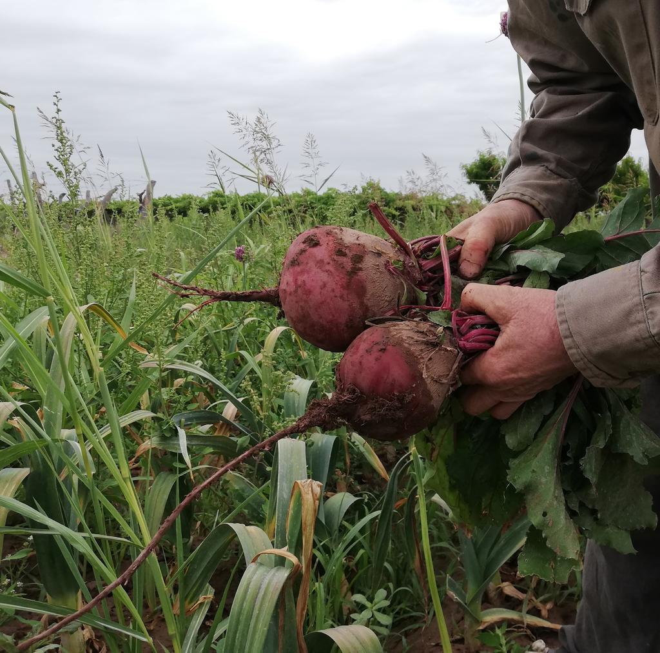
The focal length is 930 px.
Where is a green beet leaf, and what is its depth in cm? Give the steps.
Location: (546, 487)
Edges: (557, 409), (558, 555)
Size in pixels = sqrt((558 - 557)**2 + (555 - 409)**2) = 146 px
True size ~ 12.7 cm
Depth = focal length * true size / size in pixels = 930 * 12.7 / 146 = 80.9 cm
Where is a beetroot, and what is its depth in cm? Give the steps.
Location: (330, 283)
Edges: (158, 278), (404, 276)
Size in pixels = sqrt((404 - 158)**2 + (278 - 276)**2) = 246 px
True size ~ 22.4 cm
Depth = focal length * true size / size in pixels = 930 * 22.4 / 246 = 84.7 cm
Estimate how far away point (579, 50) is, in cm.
96.7
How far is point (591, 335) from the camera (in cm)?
76.0
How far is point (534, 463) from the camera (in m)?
0.817
